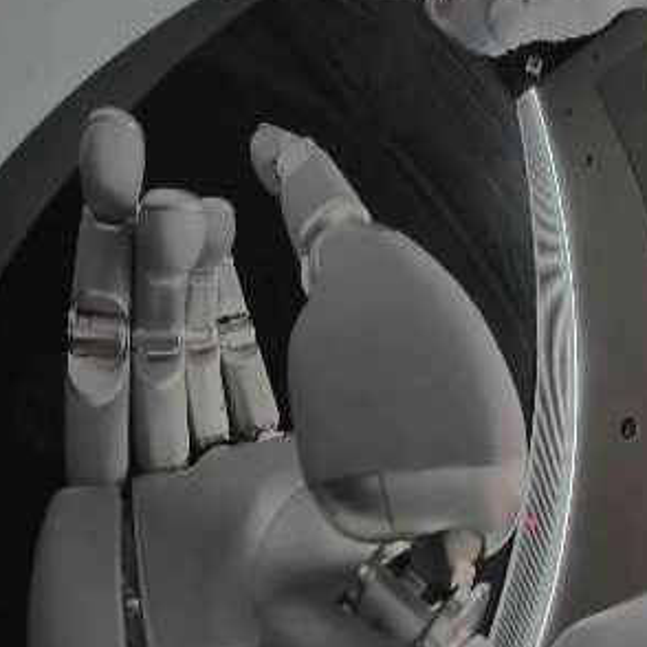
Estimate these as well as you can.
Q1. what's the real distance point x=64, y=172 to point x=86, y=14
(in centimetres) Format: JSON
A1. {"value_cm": 12}

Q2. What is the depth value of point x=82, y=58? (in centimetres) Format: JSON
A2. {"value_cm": 11}

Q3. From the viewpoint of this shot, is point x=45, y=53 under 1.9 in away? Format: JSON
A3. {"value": false}

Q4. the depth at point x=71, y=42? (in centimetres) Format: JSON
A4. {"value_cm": 9}

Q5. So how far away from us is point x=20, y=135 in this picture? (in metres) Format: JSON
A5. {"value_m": 0.10}

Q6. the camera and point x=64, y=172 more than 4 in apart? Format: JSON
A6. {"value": true}

